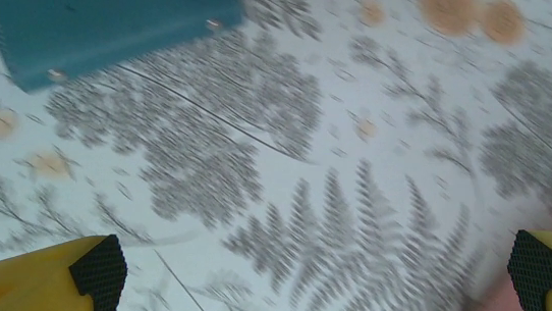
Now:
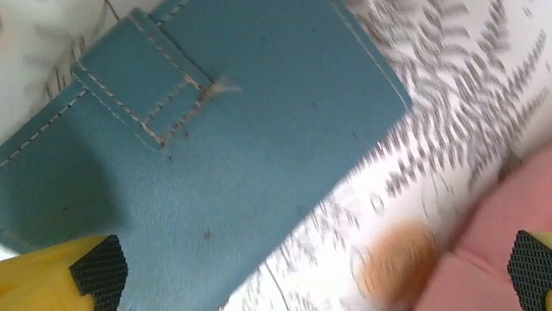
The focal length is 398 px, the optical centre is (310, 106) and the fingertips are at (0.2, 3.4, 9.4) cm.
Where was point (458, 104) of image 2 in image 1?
[407, 272]
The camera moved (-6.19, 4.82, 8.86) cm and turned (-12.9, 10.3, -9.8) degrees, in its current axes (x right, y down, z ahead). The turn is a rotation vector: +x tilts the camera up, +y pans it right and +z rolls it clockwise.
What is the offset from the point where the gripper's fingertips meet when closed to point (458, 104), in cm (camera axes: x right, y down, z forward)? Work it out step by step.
Same point in image 1: (407, 272)
Lens distortion: small
With the camera's turn undone = (407, 272) rotated by (12.9, -10.3, 9.8) degrees = (310, 179)
Parallax in x = 310 − 458 = -148 px
Pixels from centre = 310 − 310 = 0 px
Depth = (focal length × move right − pixels from centre × move ahead) ÷ parallax = (398 × (-6.19) − 0 × 8.86) ÷ (-148) = (-2463.62 − 0) ÷ (-148) = -2463.62 ÷ (-148) = 16.6 cm
Right of the camera = (x − centre x) × depth ÷ focal length = (458 − 310) × 16.6 ÷ 398 = 6.2 cm
Down from the camera = (y − centre y) × depth ÷ focal length = (104 − 106) × 16.6 ÷ 398 = -0.1 cm
Offset = (right, down, depth) − fingertips = (6.2, -0.1, 16.6) − (0.2, 3.4, 9.4) = (6.0, -3.5, 7.2) cm
Between the fingers? no
